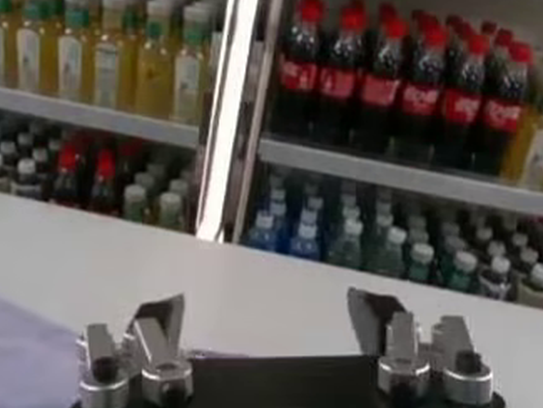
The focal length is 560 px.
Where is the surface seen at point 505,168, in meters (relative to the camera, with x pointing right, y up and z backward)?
(0.413, 0.064, -0.988)

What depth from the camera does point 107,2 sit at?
0.94m

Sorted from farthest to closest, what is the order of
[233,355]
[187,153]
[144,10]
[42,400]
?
1. [187,153]
2. [144,10]
3. [233,355]
4. [42,400]

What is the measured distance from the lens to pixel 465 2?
1189mm

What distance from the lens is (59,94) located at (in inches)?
39.45

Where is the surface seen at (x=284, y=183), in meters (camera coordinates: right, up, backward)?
(0.028, 0.047, -1.232)

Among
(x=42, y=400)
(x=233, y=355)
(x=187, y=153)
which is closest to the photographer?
(x=42, y=400)

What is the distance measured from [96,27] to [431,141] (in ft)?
2.07

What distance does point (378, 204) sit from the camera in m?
1.14

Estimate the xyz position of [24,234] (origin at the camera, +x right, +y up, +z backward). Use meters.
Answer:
(-0.192, -0.024, -0.422)

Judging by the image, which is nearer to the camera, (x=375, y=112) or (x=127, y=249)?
(x=127, y=249)

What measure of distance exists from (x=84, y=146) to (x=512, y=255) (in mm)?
881

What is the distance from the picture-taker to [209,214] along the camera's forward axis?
92.6 centimetres

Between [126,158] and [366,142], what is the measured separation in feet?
1.60

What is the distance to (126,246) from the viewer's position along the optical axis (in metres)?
0.43

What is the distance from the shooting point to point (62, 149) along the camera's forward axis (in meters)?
1.08

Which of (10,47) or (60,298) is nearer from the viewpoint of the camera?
(60,298)

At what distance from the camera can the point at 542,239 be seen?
1.13m

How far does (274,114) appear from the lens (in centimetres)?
97.5

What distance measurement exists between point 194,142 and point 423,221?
0.50m

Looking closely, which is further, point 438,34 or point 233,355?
point 438,34

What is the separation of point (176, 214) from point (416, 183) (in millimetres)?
445

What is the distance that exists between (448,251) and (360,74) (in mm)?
381
